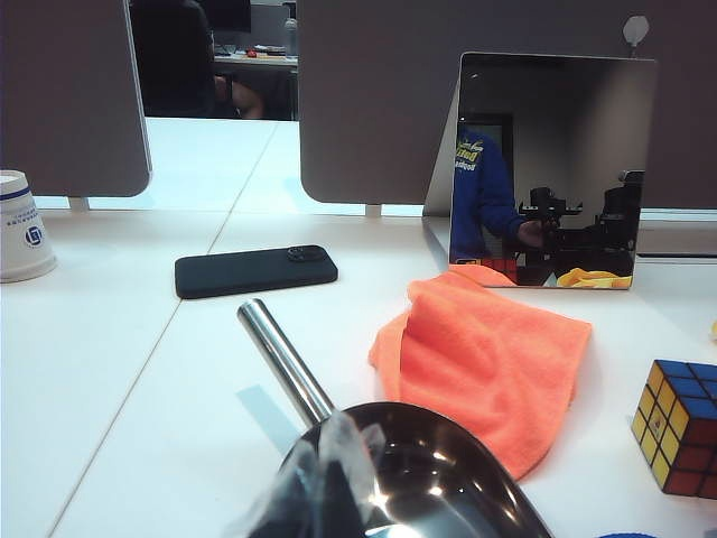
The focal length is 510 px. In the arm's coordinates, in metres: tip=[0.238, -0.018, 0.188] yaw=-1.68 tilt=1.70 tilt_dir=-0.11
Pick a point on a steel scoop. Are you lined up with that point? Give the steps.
Steel scoop: at (425, 472)
Spot straight below the gripper: below the image
Error right in the image ≈ 0.038 m
Error up in the image ≈ 0.131 m
Image right, in the arm's axes = (cos(yaw), sin(yaw)) = (cos(-1.68), sin(-1.68)) = (-0.109, -0.994)
Image up, in the arm's axes = (-sin(yaw), cos(yaw)) = (0.994, -0.109)
Move = error right × image right + error up × image up = 0.038 × (-0.109, -0.994) + 0.131 × (0.994, -0.109) = (0.126, -0.052) m
Target = tip + move = (0.238, -0.018) + (0.126, -0.052) = (0.364, -0.070) m
Length of the move = √(0.126² + (-0.052)²) = 0.136 m
Lined up (within 0.02 m)? 0.136 ≥ 0.02, so no
